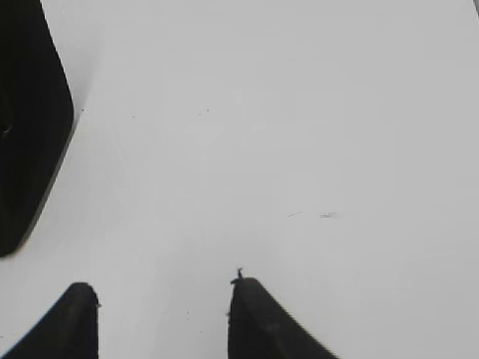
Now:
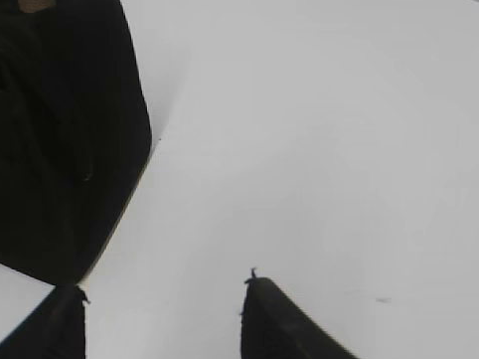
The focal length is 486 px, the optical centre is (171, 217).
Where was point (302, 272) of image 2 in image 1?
[244, 205]
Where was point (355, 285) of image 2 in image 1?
[297, 208]
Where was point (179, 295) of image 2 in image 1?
[125, 247]
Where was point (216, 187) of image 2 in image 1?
[145, 145]
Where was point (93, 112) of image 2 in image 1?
[1, 52]
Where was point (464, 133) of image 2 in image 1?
[364, 68]
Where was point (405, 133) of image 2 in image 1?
[312, 76]
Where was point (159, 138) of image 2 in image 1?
[82, 109]
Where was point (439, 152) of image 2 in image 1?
[346, 86]
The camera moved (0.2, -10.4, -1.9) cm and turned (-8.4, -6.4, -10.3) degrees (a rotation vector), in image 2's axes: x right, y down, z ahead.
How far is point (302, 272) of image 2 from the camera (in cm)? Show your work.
In image 1: (244, 205)
Lens distortion: small
With the camera's turn undone = (244, 205) rotated by (8.4, 6.4, 10.3) degrees = (309, 151)
Parallax in y = 151 - 272 = -121 px
Pixels from centre = 151 - 217 = -66 px
Depth = (focal length × move down - pixels from centre × move ahead) / parallax = (486 × (-10.4) - (-66) × (-1.9)) / (-121) = (-5054.4 - 125.4) / (-121) = -5179.8 / (-121) = 42.8 cm
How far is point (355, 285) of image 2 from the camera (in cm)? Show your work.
In image 1: (297, 208)
Lens distortion: small
With the camera's turn undone = (297, 208) rotated by (8.4, 6.4, 10.3) degrees = (364, 164)
Parallax in y = 164 - 285 = -121 px
Pixels from centre = 164 - 217 = -53 px
Depth = (focal length × move down - pixels from centre × move ahead) / parallax = (486 × (-10.4) - (-53) × (-1.9)) / (-121) = (-5054.4 - 100.7) / (-121) = -5155.1 / (-121) = 42.6 cm
